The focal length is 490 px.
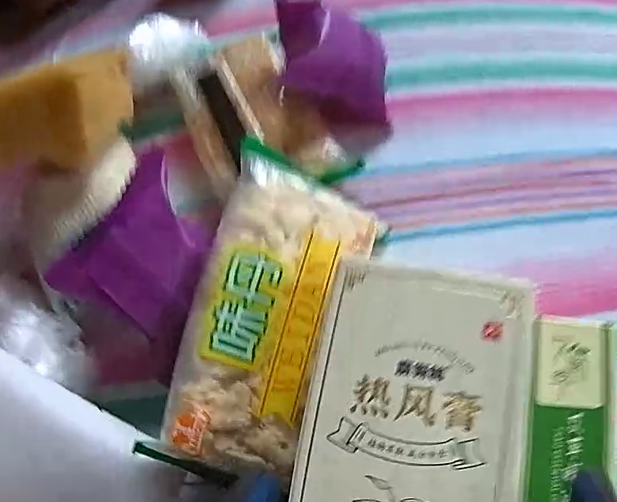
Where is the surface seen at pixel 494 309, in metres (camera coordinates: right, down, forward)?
(0.045, 0.014, 0.110)

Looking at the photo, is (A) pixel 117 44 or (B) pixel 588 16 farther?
(A) pixel 117 44

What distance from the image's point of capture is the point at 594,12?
21.8 centimetres

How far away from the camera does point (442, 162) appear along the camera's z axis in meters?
0.192

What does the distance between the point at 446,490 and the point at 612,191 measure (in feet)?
0.480

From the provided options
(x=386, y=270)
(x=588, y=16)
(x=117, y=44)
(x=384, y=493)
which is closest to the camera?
(x=384, y=493)

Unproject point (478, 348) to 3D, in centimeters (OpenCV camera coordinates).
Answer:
(4.0, 2.2, 10.7)

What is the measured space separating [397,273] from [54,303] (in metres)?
0.132

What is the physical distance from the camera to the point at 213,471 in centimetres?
13.1

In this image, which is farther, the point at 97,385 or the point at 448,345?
the point at 97,385

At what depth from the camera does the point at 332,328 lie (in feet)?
0.383

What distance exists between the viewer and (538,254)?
16.7cm

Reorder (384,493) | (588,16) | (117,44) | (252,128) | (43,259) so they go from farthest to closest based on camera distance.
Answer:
1. (117,44)
2. (588,16)
3. (252,128)
4. (43,259)
5. (384,493)

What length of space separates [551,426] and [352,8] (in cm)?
22.8

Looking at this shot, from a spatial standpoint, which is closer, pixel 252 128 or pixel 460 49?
pixel 252 128

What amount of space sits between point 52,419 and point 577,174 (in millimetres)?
213

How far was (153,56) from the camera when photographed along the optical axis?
215 mm

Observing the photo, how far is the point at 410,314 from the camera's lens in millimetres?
114

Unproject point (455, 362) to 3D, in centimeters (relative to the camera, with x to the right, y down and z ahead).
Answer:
(3.4, 2.6, 10.7)

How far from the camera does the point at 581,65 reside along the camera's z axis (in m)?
0.202

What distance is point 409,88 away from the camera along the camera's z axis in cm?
21.2

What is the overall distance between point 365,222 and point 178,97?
0.382 ft
